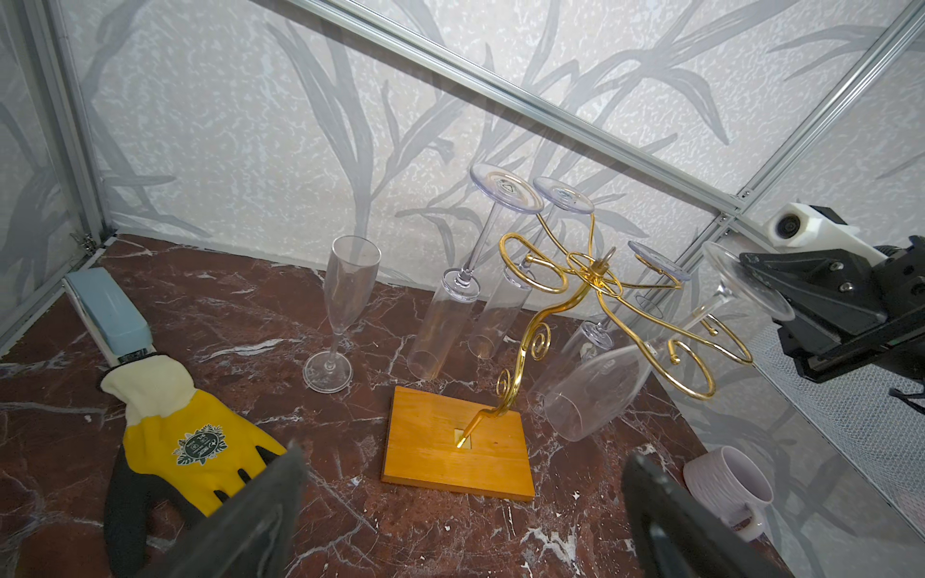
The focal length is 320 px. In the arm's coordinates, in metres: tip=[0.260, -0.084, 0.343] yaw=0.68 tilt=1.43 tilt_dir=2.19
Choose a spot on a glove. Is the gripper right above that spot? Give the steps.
Glove: pixel (191, 452)
Going straight down, the gripper lands: below the image
Offset right in the image ≈ -0.162 m
Offset up in the image ≈ 0.123 m
Image right, in the arm's axes = (cos(yaw), sin(yaw)) = (cos(0.68), sin(0.68)) = (0.778, 0.629)
Image up, in the arm's axes = (-sin(yaw), cos(yaw)) = (-0.629, 0.778)
Move = offset right · image right + offset up · image up = -0.162 · (0.778, 0.629) + 0.123 · (-0.629, 0.778) = (-0.203, -0.006) m
New position = tip + move = (0.260, -0.084) + (-0.203, -0.006) = (0.057, -0.090) m
Length of the move = √((-0.203)² + (-0.006)²) = 0.203 m
Lined up (within 0.02 m)? 0.203 ≥ 0.02, so no
